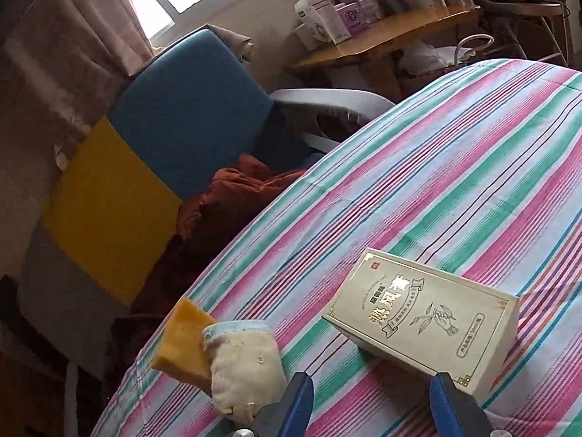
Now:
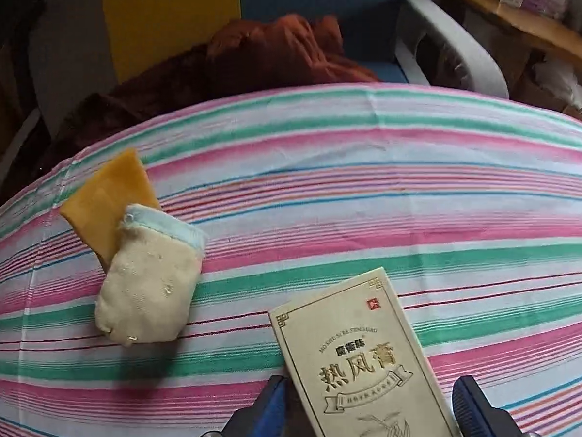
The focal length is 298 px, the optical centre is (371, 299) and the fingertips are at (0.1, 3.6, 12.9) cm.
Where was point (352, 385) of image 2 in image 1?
[393, 310]
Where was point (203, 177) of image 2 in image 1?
[242, 301]
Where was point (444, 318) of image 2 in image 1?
[448, 254]
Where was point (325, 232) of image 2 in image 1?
[340, 269]
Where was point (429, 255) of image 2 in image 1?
[411, 230]
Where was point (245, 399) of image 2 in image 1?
[355, 402]
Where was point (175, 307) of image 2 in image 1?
[272, 369]
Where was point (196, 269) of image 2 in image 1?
[273, 343]
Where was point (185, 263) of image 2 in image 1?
[262, 340]
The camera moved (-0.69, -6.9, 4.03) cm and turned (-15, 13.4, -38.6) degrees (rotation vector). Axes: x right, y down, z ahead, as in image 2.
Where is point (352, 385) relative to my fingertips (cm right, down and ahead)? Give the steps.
In image 1: (393, 310)
Lens distortion: small
Corrected for the turn = (393, 310) rotated by (15, -13.4, 38.6) degrees = (342, 225)
Shift in y = 225 - 385 = -160 px
Pixels from centre = 225 - 299 = -74 px
Depth = (focal length * move down - pixels from centre * move ahead) / shift = (298 * (-6.9) - (-74) * 4.03) / (-160) = (-2056.2 - (-298.22)) / (-160) = -1757.98 / (-160) = 11.0 cm
Right of the camera = (x - centre x) * depth / focal length = (352 - 371) * 11.0 / 298 = -0.7 cm
Down from the camera = (y - centre y) * depth / focal length = (385 - 299) * 11.0 / 298 = 3.2 cm
Offset = (right, down, depth) - fingertips = (-0.7, 3.2, 11.0) - (0.1, 3.6, 12.9) = (-0.8, -0.4, -1.9) cm
If I closed now, would that point be between the fingertips? yes
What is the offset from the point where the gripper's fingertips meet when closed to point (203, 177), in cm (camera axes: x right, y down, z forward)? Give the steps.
In image 1: (242, 301)
Lens distortion: too large to triangulate
Depth by eye ≈ 18.7 cm
Right of the camera ≈ -12.8 cm
Down from the camera ≈ -9.3 cm
Offset = (right, down, depth) - fingertips = (-12.8, -9.3, 18.7) - (0.1, 3.6, 12.9) = (-12.9, -12.9, 5.8) cm
If I closed now, would that point be between the fingertips? no
